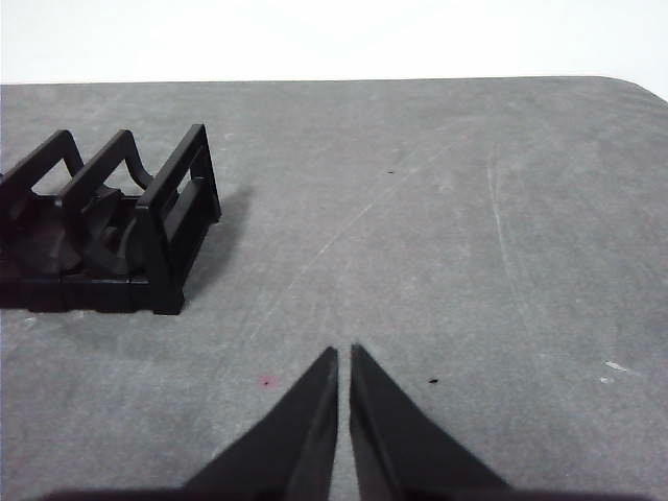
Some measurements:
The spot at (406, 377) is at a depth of 25 centimetres.
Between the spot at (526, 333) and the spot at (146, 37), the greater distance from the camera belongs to the spot at (146, 37).
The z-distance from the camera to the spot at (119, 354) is 27 centimetres.
